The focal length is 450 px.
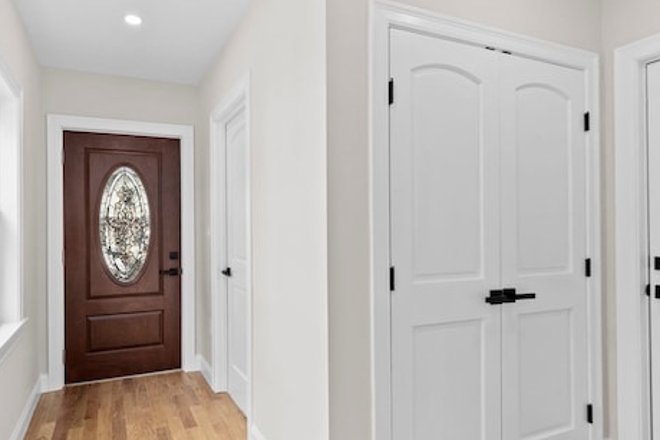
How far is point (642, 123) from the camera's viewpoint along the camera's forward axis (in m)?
2.37

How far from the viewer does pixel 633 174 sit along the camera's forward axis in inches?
93.2

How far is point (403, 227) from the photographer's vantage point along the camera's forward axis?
1.83 m

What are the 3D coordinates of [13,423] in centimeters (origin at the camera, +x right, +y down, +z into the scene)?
(-173, 112, 225)

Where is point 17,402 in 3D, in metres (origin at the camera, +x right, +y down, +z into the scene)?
(-1.80, 1.05, 2.37)

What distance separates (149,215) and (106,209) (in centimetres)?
35

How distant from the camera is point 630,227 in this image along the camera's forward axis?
238 centimetres

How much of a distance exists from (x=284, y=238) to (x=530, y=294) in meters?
1.17

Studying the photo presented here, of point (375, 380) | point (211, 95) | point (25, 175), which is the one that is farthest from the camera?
point (211, 95)

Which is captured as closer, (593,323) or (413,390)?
(413,390)

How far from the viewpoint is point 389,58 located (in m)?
1.82

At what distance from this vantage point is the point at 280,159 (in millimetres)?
2143

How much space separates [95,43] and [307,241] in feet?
7.37

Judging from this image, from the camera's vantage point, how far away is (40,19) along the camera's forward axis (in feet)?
8.37

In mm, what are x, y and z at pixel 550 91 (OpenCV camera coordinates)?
(1053, -622, 2304)

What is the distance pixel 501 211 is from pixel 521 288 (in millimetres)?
381

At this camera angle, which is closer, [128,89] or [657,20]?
[657,20]

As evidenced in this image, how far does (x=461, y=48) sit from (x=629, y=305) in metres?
1.53

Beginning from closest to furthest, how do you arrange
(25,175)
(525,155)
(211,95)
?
1. (525,155)
2. (25,175)
3. (211,95)

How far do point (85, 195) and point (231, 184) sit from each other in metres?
1.30

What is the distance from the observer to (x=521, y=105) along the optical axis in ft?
7.19

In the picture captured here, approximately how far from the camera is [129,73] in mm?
3459

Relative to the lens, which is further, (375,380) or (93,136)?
(93,136)
